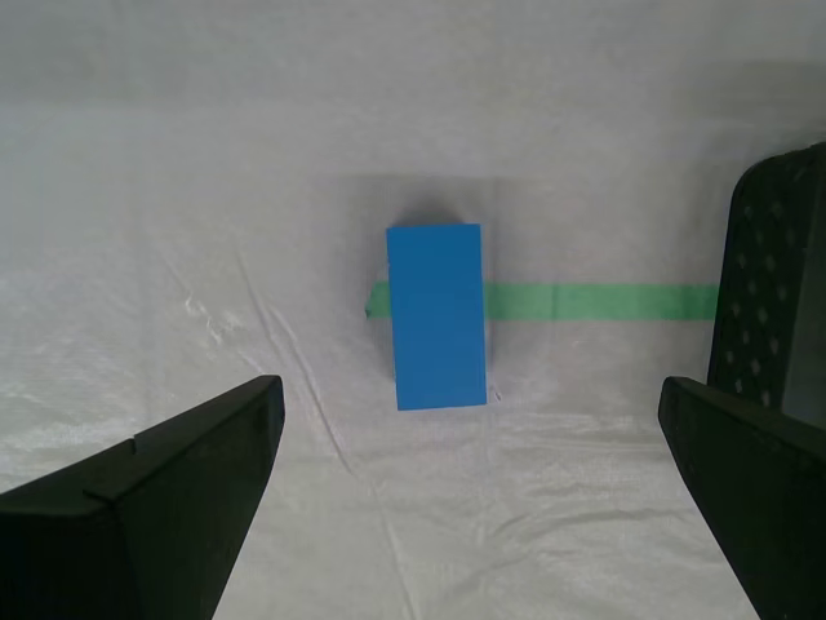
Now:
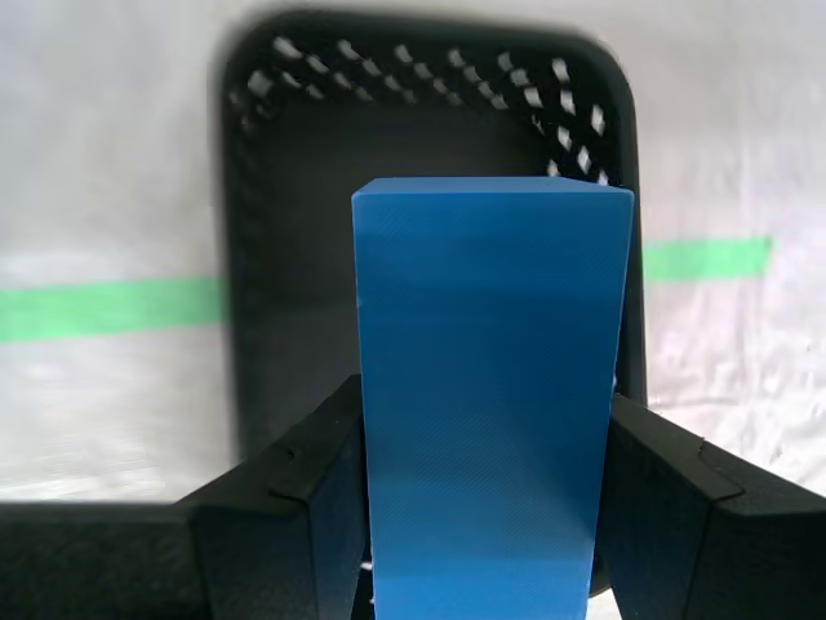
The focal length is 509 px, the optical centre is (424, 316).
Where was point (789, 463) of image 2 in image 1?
out of view
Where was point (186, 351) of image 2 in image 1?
[663, 338]
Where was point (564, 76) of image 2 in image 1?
out of view
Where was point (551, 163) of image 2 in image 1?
out of view
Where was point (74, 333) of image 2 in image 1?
[597, 318]
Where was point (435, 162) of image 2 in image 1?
out of view
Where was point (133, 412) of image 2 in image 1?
[623, 376]
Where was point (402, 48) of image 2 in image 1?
out of view
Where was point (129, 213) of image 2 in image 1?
[646, 236]
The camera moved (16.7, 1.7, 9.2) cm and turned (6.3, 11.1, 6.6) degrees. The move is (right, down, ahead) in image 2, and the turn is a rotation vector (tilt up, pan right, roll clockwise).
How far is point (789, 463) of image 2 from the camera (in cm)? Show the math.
Same point in image 1: out of view, so can't triangulate
Estimated depth: about 27.7 cm
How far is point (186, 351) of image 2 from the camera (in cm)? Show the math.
Same point in image 1: (663, 338)
Lens distortion: small
Corrected for the turn = (663, 338) rotated by (-6.3, -11.1, -6.6) degrees = (557, 371)
Disparity in x = 557 - 186 = 371 px
Pixels from centre = 557 - 424 = 133 px
Depth = (focal length * move right - pixels from centre * move ahead) / disparity = (509 * 16.7 - 133 * 9.2) / 371 = (8500.3 - 1223.6) / 371 = 7276.7 / 371 = 19.6 cm
